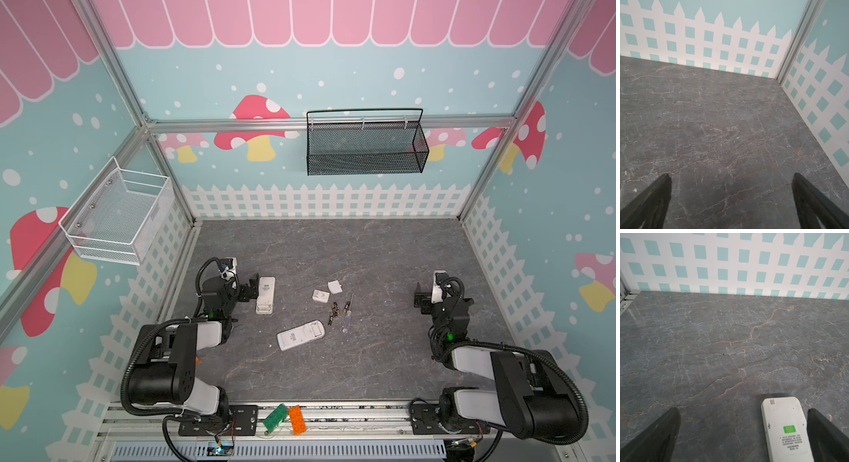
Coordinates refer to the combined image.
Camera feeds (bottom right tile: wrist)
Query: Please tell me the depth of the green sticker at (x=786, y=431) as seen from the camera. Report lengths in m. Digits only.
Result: 0.157
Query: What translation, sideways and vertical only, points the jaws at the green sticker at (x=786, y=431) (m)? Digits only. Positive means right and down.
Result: [0.056, 0.072]
